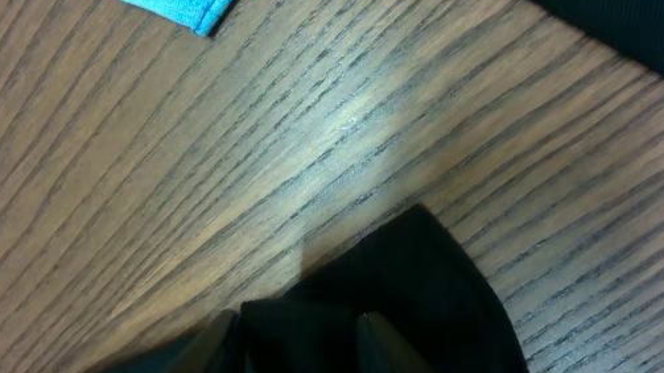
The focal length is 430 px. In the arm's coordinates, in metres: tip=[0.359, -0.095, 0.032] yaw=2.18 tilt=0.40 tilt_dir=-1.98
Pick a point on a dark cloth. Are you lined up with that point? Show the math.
Dark cloth: at (383, 339)
Spot straight below the gripper: (326, 277)
Offset right in the image ≈ 0.019 m
Offset up in the image ≈ 0.008 m (measured in the arm's xy plane; from this camera angle, the point appears below the landing spot)
Image right, in the arm's axes = (cos(yaw), sin(yaw)) = (cos(2.18), sin(2.18)) = (-0.572, 0.820)
Image up, in the arm's axes = (-sin(yaw), cos(yaw)) = (-0.820, -0.572)
Move = offset right × image right + offset up × image up = 0.019 × (-0.572, 0.820) + 0.008 × (-0.820, -0.572) = (-0.017, 0.011) m
Target = tip + move = (0.359, -0.095) + (-0.017, 0.011) = (0.342, -0.084) m
Length of the move = √((-0.017)² + 0.011²) = 0.02025 m
Lined up (within 0.02 m)? 0.02025 ≥ 0.02, so no
